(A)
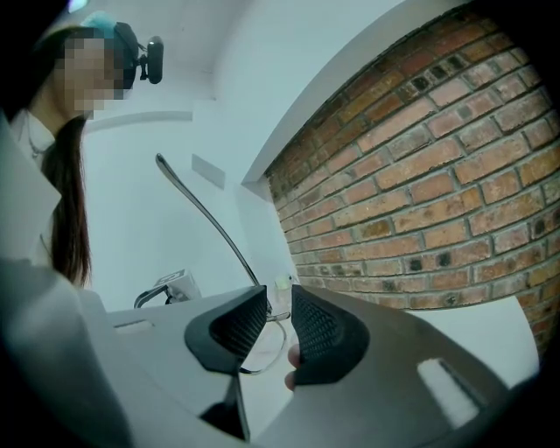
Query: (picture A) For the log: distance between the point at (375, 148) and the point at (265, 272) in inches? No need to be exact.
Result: about 25 inches
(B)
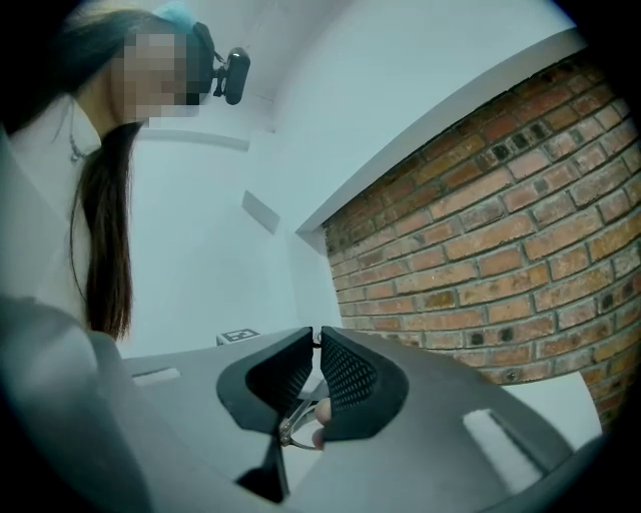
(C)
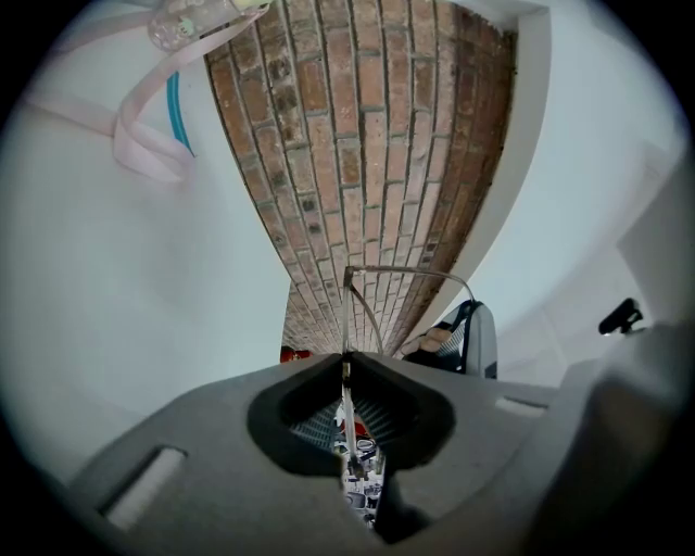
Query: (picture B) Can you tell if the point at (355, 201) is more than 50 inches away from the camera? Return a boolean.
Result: false
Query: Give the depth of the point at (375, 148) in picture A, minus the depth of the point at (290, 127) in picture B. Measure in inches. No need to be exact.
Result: -18 inches
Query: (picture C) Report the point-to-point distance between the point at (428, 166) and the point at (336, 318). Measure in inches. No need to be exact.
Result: about 35 inches
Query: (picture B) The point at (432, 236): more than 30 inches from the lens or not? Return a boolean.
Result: false
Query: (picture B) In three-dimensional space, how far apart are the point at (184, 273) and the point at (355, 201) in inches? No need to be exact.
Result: about 30 inches
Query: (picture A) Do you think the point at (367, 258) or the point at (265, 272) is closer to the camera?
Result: the point at (367, 258)
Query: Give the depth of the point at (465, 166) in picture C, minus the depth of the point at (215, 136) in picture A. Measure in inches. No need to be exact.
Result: -13 inches
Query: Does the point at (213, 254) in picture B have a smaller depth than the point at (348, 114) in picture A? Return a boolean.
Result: false
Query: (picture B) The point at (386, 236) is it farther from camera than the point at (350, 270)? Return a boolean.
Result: false
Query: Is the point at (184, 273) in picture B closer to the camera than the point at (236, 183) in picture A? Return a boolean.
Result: true
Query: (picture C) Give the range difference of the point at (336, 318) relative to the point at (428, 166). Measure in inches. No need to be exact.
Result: about 25 inches
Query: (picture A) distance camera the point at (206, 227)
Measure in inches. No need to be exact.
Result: about 24 inches
